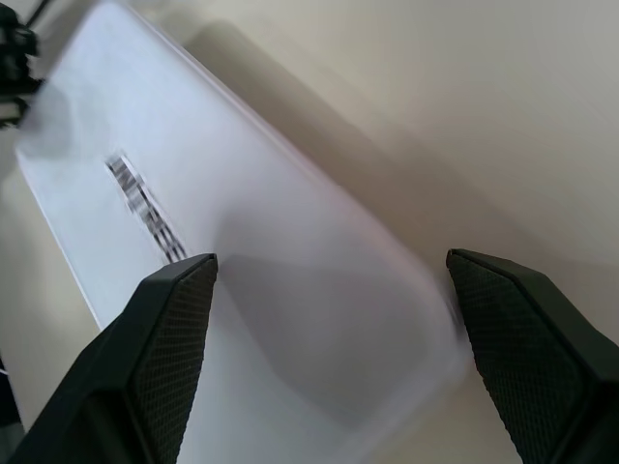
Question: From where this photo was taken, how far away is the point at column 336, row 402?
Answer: 8 cm

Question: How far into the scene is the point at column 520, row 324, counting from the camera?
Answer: 7 cm

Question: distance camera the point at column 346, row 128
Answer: 12 cm

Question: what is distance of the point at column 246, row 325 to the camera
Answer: 10 cm

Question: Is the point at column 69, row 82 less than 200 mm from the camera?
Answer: yes

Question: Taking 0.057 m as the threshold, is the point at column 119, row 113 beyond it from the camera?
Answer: yes

